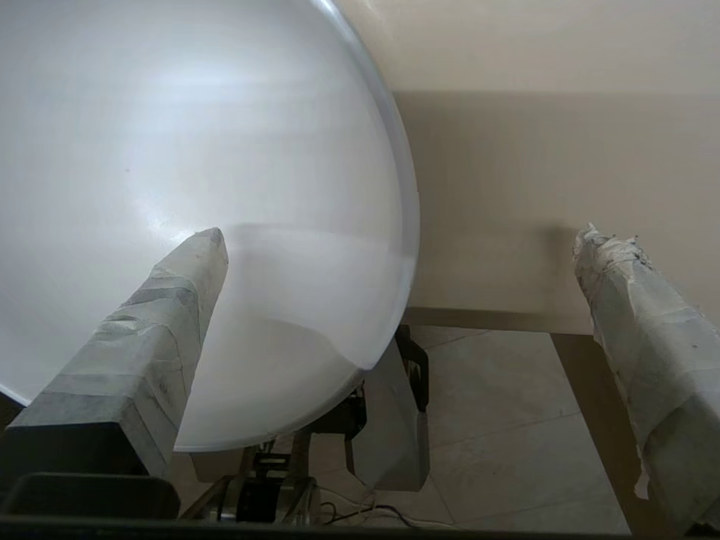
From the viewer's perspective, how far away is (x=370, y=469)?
3.819ft

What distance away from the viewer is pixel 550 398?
1.32 metres

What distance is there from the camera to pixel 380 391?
1043 millimetres

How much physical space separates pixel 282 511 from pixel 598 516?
3.792 feet

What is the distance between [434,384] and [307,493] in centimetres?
56.1

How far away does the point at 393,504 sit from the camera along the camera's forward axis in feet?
5.14

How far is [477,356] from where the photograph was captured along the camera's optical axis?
1.28 meters

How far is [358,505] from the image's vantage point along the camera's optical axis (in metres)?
1.57

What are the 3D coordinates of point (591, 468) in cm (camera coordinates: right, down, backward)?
(68.7, 58.8, -141.4)

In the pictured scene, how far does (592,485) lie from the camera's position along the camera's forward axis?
4.741 feet

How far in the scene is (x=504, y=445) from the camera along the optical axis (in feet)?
4.62

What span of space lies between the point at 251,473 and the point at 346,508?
77.2cm

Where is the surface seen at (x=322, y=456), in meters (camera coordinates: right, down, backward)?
(-0.111, 0.570, -1.476)

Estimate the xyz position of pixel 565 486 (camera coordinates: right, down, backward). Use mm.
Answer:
(627, 660, -1456)

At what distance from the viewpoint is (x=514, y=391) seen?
51.87 inches
